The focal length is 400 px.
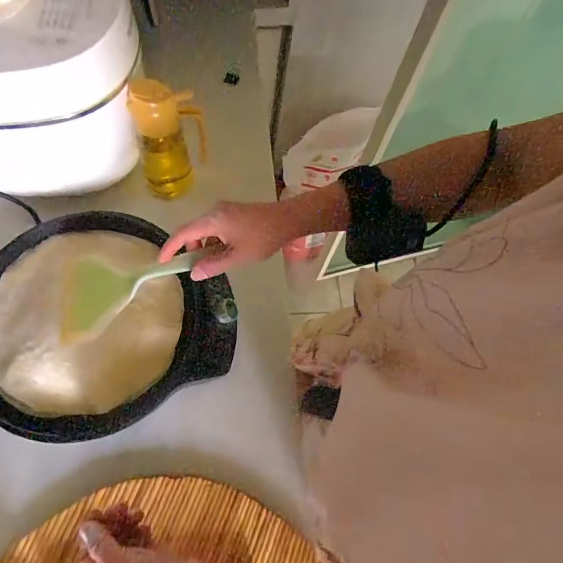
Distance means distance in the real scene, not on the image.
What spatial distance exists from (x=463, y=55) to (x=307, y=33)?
0.394 m

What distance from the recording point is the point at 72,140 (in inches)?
20.01

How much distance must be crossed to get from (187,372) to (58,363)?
0.148m

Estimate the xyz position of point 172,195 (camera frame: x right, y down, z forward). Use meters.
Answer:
(-0.181, -0.142, 0.623)

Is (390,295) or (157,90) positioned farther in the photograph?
(157,90)

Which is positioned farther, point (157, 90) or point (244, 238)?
point (157, 90)

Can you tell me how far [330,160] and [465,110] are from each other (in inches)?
12.14

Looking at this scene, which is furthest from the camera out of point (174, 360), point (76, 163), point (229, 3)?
point (229, 3)

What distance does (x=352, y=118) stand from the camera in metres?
1.038

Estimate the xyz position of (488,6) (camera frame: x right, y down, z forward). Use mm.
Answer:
(328, -450, 678)

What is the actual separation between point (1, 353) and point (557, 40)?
107.1cm

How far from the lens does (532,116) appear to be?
0.971 meters

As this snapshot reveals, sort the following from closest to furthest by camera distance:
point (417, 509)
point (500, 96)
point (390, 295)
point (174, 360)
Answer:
point (417, 509)
point (390, 295)
point (174, 360)
point (500, 96)

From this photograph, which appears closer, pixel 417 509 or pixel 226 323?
pixel 417 509

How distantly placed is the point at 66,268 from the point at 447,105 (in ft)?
2.756

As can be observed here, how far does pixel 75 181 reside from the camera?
1.785 ft

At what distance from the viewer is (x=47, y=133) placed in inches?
19.30

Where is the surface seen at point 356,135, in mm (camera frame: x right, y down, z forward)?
(183, -380, 1039)

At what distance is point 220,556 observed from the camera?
410 millimetres

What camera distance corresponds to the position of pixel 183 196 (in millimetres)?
633

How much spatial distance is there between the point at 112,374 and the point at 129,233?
0.199m

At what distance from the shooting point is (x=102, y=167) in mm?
544

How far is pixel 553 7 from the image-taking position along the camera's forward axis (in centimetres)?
73.0
